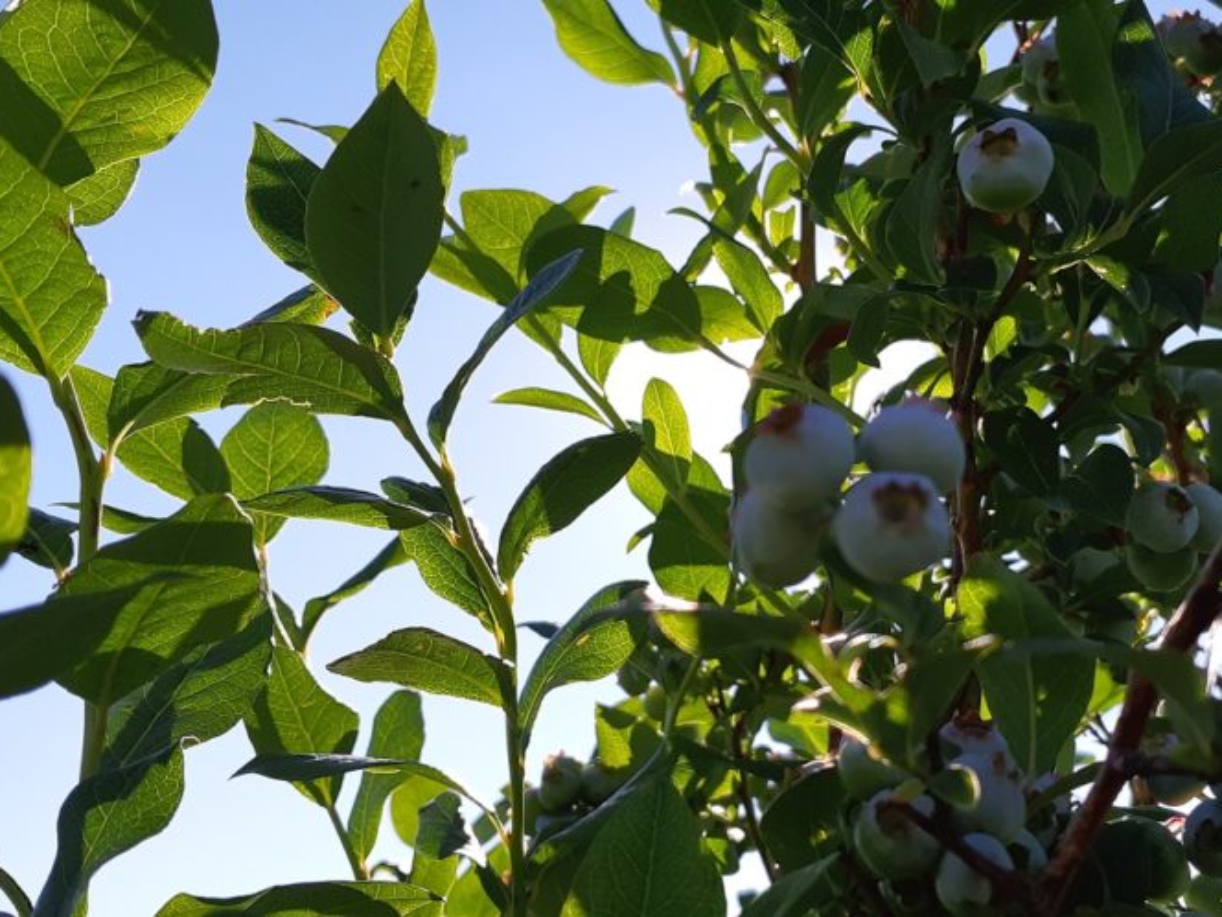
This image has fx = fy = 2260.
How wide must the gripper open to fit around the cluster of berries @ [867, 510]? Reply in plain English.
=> 2.8 cm or so.
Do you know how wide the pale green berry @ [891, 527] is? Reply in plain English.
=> It measures about 1.3 cm.
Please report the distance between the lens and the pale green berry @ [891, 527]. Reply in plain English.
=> The pale green berry @ [891, 527] sits about 25.3 cm away.
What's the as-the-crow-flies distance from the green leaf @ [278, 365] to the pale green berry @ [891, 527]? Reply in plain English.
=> approx 12.8 cm
